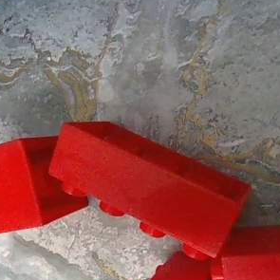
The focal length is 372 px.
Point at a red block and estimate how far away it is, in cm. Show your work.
Position in the image: (9, 186)
Opposite edges: (3, 144), (27, 228)
Span in the image = √((27 - 3)² + (228 - 144)²) = 87 px
Physical span ≈ 3.1 cm
Depth = focal length · physical span / span in the image = 372 · 3.1 / 87 = 13.3 cm
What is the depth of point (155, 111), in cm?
14.4
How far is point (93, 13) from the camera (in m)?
0.147
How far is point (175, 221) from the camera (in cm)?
11.5
